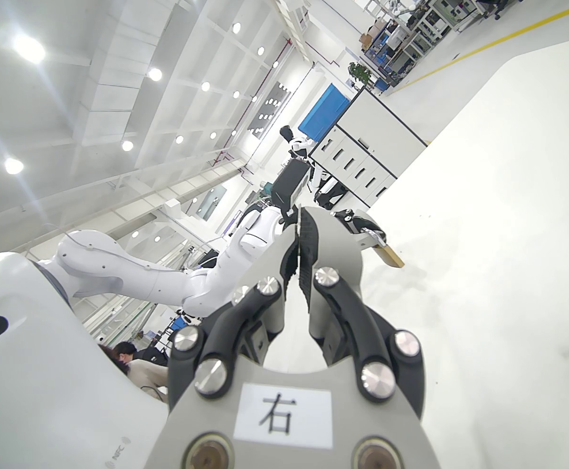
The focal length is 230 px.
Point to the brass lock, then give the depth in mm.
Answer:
(389, 255), 313 mm

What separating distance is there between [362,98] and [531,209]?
4.901 ft

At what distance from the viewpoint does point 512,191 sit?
0.24 meters

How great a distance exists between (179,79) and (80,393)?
4.61 metres

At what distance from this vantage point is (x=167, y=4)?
2538mm

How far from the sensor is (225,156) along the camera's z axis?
6035 millimetres

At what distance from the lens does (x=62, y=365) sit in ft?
0.98

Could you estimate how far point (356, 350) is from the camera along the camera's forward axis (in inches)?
2.62

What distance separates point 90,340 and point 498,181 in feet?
2.09

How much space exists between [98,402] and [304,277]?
39.8 cm

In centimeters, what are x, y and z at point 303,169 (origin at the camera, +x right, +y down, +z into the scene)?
(2.7, -8.7, 29.9)

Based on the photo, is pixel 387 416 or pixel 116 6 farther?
pixel 116 6

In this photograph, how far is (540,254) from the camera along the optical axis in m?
0.18

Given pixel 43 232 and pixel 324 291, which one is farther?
pixel 43 232

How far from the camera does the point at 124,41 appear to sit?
2.45 metres

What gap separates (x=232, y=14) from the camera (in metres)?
3.57

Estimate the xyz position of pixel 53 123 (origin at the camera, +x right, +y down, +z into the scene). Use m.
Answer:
(-2.796, -1.334, 2.494)

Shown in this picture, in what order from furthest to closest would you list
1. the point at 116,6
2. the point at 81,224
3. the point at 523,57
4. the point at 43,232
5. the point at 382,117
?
the point at 81,224 → the point at 43,232 → the point at 116,6 → the point at 382,117 → the point at 523,57
